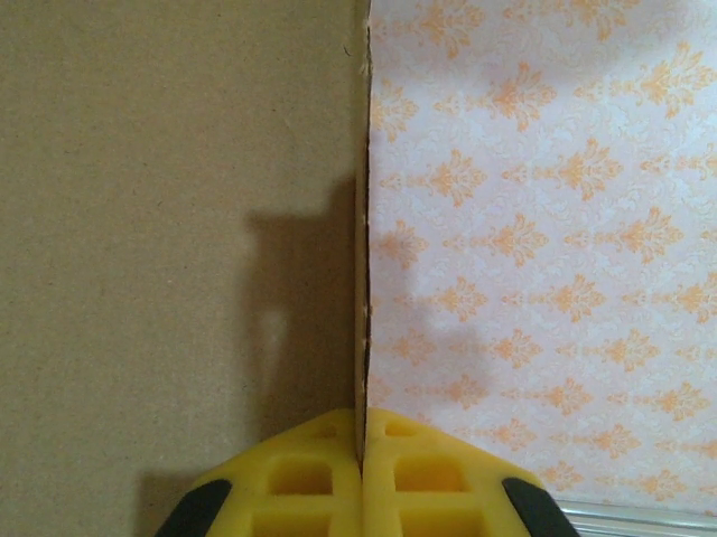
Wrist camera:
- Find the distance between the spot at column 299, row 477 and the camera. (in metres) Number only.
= 0.072
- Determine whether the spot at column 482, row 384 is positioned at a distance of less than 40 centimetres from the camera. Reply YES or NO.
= NO
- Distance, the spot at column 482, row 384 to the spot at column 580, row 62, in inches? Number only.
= 14.8
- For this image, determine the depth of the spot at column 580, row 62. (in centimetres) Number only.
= 37.4
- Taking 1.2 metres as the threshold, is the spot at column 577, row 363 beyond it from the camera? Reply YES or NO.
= NO
